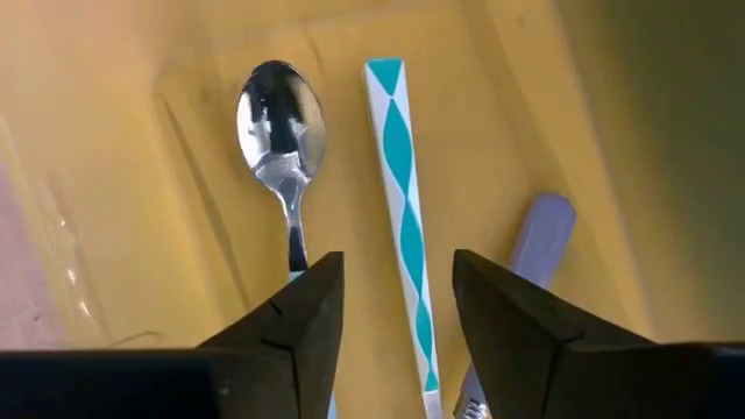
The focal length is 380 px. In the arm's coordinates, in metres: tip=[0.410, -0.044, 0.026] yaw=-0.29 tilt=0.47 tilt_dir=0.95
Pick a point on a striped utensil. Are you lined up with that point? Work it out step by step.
Striped utensil: pixel (402, 234)
Going straight down, the gripper lands at: (383, 266)
Offset right in the picture ≈ 0.005 m
Offset up in the picture ≈ 0.012 m
Picture right, in the arm's axes = (cos(yaw), sin(yaw)) = (cos(-0.29), sin(-0.29)) = (0.958, -0.286)
Picture up, in the arm's axes = (-sin(yaw), cos(yaw)) = (0.286, 0.958)
Move = offset right × picture right + offset up × picture up = 0.005 × (0.958, -0.286) + 0.012 × (0.286, 0.958) = (0.008, 0.010) m
New position = tip + move = (0.410, -0.044) + (0.008, 0.010) = (0.418, -0.034) m
Distance to move = √(0.008² + 0.010²) = 0.013 m
Lined up (within 0.02 m)? 0.013 < 0.02, so yes
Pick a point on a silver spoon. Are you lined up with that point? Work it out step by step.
Silver spoon: pixel (281, 116)
Going straight down, the gripper lands at: (383, 266)
Offset right in the picture ≈ -0.038 m
Offset up in the picture ≈ 0.049 m
Picture right, in the arm's axes = (cos(yaw), sin(yaw)) = (cos(-0.29), sin(-0.29)) = (0.958, -0.286)
Picture up, in the arm's axes = (-sin(yaw), cos(yaw)) = (0.286, 0.958)
Move = offset right × picture right + offset up × picture up = -0.038 × (0.958, -0.286) + 0.049 × (0.286, 0.958) = (-0.022, 0.058) m
New position = tip + move = (0.410, -0.044) + (-0.022, 0.058) = (0.388, 0.014) m
Distance to move = √((-0.022)² + 0.058²) = 0.062 m
Lined up (within 0.02 m)? 0.062 ≥ 0.02, so no
